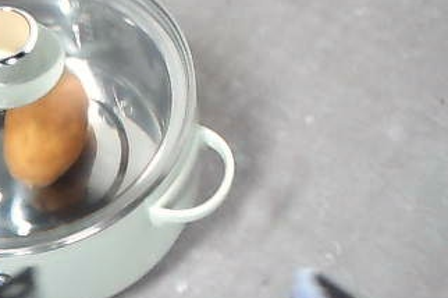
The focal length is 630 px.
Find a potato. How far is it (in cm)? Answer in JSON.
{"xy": [45, 138], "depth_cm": 44.1}
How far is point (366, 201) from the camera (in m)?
0.525
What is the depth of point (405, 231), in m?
0.511
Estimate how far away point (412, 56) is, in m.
0.597
